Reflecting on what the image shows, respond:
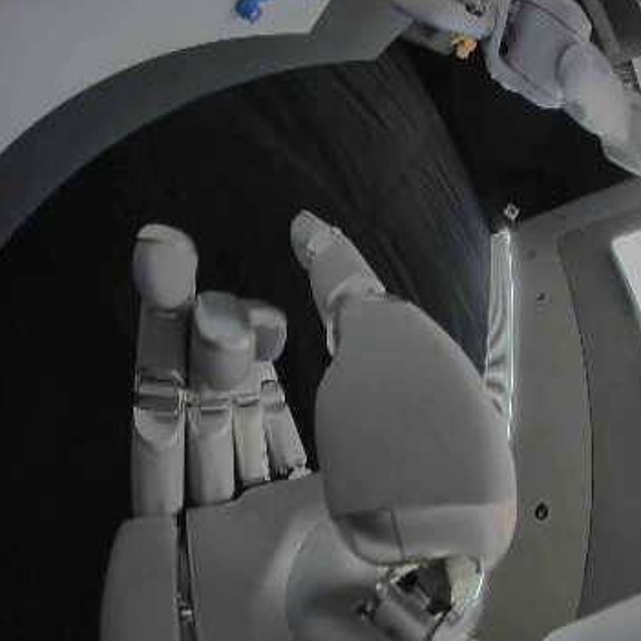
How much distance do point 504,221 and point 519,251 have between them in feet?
1.76

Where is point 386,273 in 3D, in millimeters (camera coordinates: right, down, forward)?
(288, -168, 1051)

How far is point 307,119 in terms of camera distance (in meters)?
0.91

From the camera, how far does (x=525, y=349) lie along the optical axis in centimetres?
132.0

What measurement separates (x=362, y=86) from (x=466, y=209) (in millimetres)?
1238

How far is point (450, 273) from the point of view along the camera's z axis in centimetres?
144.3

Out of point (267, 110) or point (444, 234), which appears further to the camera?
point (444, 234)

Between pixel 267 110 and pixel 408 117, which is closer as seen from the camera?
pixel 267 110

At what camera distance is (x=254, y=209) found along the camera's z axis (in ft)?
2.33

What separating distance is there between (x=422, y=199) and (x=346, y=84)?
698 mm

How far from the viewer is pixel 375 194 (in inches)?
43.07

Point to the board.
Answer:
(99, 24)

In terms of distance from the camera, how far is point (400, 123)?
139.1 cm

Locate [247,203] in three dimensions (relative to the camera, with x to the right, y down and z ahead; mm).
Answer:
(-219, -287, 696)

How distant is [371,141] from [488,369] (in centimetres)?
143.1

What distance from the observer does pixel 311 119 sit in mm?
923

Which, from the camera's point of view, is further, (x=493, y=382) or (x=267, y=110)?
(x=493, y=382)

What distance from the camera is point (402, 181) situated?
1265 millimetres
